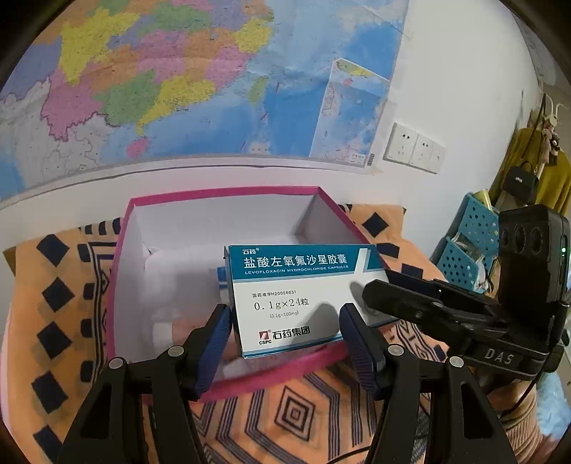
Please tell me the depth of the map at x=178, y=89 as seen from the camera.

Around 20.3 centimetres.

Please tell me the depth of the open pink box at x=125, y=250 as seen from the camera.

Around 19.7 centimetres.

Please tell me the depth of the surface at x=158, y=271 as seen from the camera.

Around 28.5 centimetres.

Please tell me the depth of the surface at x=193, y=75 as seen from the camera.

Around 19.7 centimetres.

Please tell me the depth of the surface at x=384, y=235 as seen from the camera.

Around 49.6 centimetres.

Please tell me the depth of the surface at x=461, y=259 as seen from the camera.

Around 70.4 centimetres.

